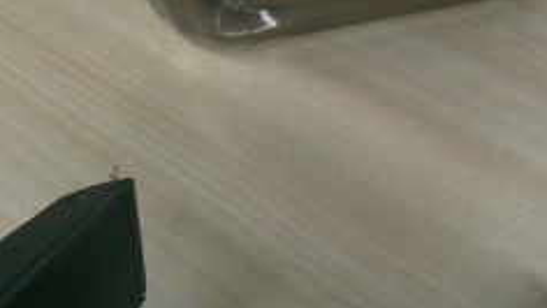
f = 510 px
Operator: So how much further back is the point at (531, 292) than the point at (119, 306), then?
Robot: 2.2 centimetres
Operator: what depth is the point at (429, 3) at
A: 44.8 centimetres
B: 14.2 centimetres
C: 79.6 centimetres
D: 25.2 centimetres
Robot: B: 14.2 centimetres
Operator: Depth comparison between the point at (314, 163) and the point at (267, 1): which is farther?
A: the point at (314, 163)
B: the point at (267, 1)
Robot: B: the point at (267, 1)
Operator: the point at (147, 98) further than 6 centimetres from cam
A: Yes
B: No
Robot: A: Yes
